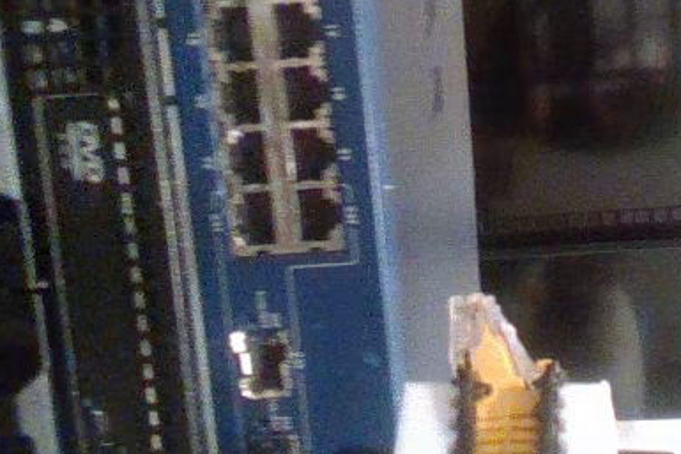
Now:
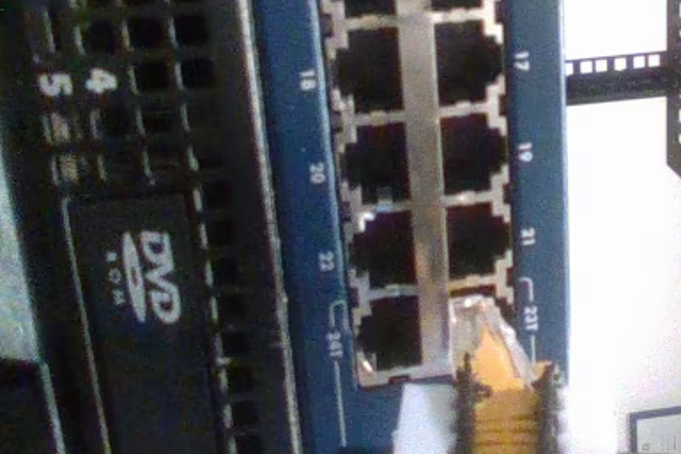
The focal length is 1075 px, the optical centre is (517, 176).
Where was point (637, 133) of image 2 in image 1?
out of view
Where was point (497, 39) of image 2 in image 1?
[314, 13]
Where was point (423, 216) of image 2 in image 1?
[270, 133]
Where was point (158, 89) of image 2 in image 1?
[89, 29]
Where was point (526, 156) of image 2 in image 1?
[338, 93]
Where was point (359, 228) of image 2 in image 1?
[229, 139]
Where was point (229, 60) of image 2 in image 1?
[130, 14]
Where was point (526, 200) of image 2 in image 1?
[340, 125]
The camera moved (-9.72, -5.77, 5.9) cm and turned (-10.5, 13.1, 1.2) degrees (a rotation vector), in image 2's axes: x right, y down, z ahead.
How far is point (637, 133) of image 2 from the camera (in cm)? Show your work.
In image 1: out of view, so can't triangulate
Depth ~ 366.7 cm
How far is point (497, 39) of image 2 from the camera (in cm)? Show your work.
In image 1: (314, 13)
Lens distortion: small
Without the rotation = (314, 13) rotated by (10.5, -13.1, -1.2) degrees = (19, -211)
Parallax in x = 19 - 497 = -478 px
Pixels from centre = 19 - 517 = -498 px
Depth = (focal length * move right - pixels from centre * move ahead) / parallax = (1075 * (-9.72) - (-498) * 5.9) / (-478) = (-10449 - (-2938.2)) / (-478) = -7510.8 / (-478) = 15.7 cm
